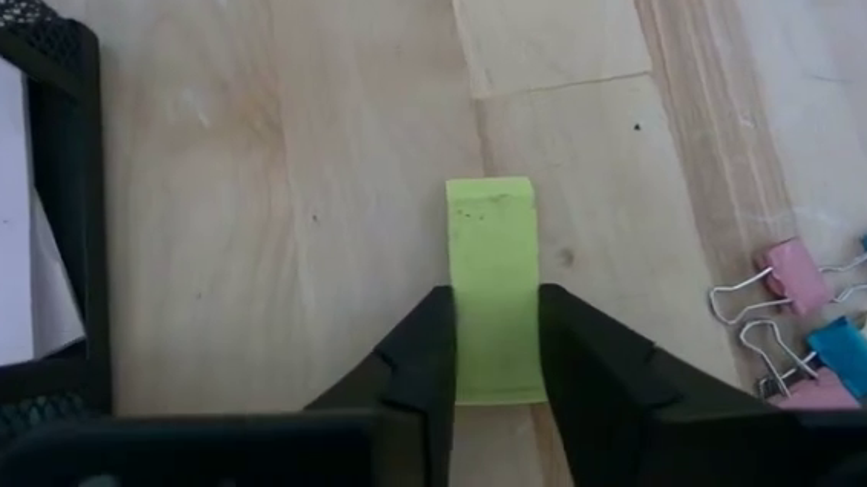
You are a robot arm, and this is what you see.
Query: The blue clip seen at x=847, y=354 — depth in cm? No need to be exact.
Result: 10 cm
Query: Distance of the black organizer from the lens in cm? No need to be exact.
Result: 9 cm
Query: Along its longest axis, how long is the small yellow-green sticky strip in cm? No need to be exact.
Result: 4 cm
